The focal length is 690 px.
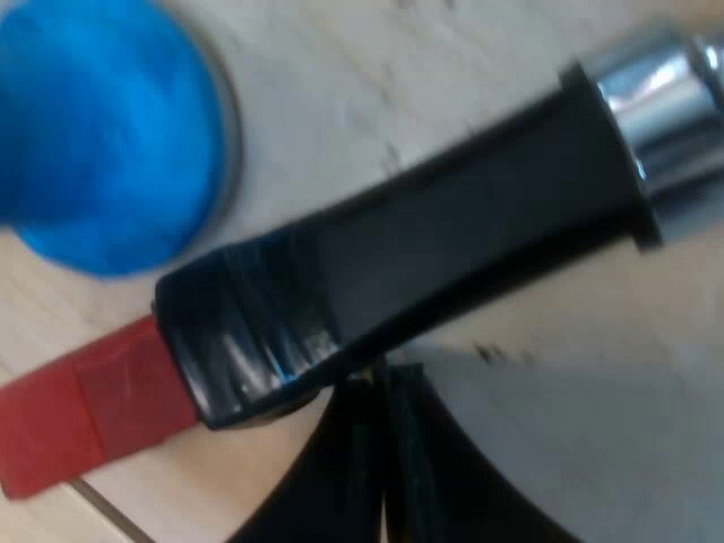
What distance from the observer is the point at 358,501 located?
0.074 metres

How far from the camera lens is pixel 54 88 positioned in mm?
109

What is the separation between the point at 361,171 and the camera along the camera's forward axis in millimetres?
115

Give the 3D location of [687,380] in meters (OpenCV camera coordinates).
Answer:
(0.047, 0.014, 0.104)

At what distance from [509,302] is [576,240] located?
25 millimetres

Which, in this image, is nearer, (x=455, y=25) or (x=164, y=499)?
(x=455, y=25)

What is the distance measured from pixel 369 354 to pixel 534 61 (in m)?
0.049

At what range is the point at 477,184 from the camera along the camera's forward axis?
0.088m

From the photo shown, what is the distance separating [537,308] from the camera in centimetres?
10.9

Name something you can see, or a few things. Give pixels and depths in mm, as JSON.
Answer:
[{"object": "black grip", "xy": [453, 226], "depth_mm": 90}]

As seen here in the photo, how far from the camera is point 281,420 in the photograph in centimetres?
13.0

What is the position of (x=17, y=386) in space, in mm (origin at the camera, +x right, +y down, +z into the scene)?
(-61, 18, 120)

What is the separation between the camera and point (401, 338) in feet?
0.320

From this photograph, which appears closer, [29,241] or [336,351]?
[336,351]

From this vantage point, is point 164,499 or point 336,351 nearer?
point 336,351

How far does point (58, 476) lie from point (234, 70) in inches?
2.99

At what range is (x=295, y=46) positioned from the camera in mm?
114

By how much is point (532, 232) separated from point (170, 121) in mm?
64
